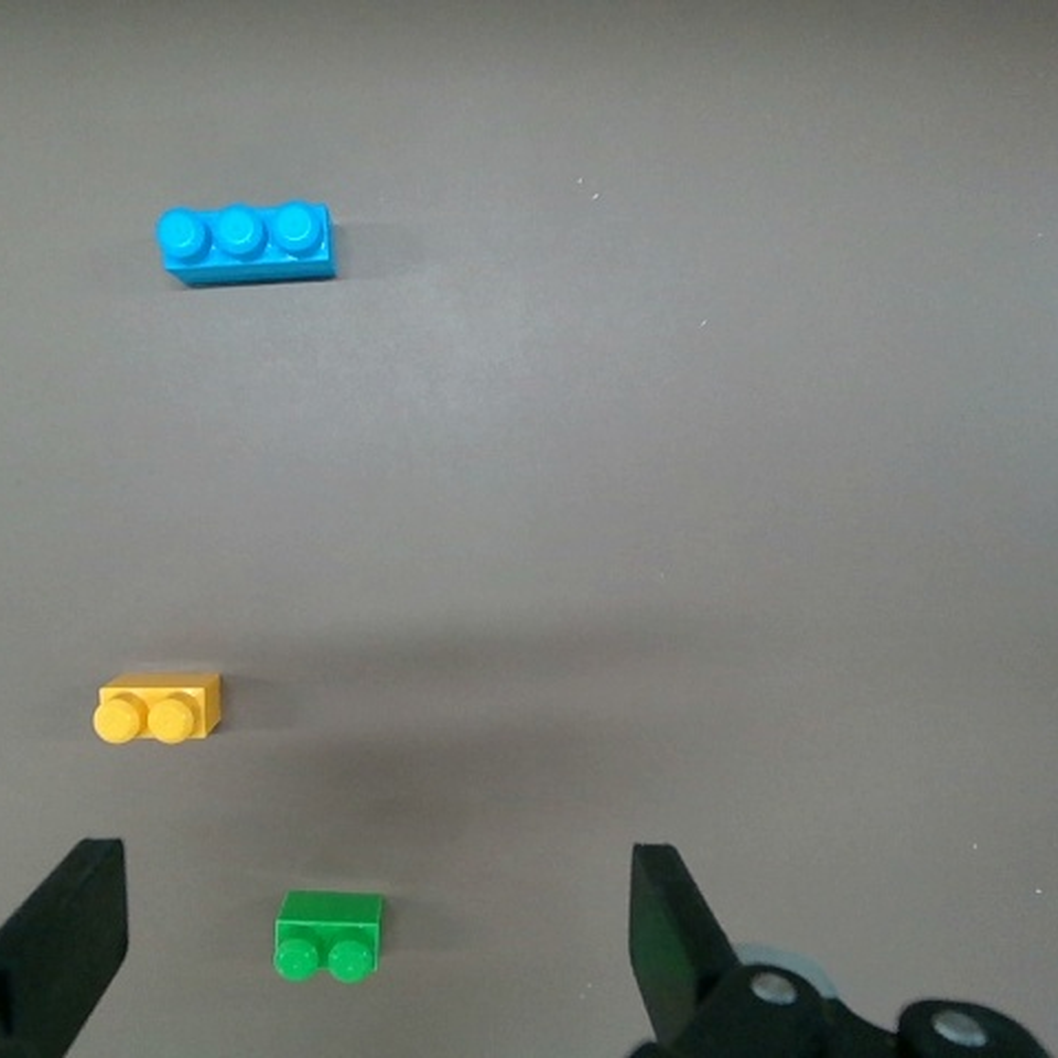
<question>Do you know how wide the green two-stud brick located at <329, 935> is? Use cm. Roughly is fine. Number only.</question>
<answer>6</answer>
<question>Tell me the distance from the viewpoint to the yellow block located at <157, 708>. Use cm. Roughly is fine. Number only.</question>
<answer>49</answer>
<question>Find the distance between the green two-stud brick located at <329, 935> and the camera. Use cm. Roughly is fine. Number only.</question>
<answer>51</answer>
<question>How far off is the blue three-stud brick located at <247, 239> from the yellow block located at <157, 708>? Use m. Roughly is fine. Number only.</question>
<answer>0.27</answer>
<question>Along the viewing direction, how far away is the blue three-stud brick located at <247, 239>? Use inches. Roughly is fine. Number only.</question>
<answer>18</answer>
